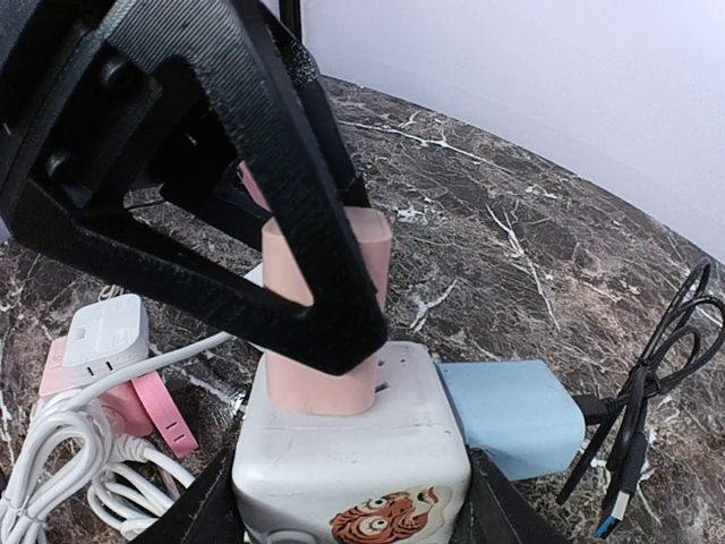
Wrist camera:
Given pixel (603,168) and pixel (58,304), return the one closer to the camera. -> Looks like pixel (58,304).
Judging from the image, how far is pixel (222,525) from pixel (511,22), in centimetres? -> About 59.5 centimetres, straight-line.
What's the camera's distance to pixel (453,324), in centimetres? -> 31.6 centimetres from the camera.
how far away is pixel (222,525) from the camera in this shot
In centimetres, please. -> Roughly 7.3 centimetres from the viewpoint.
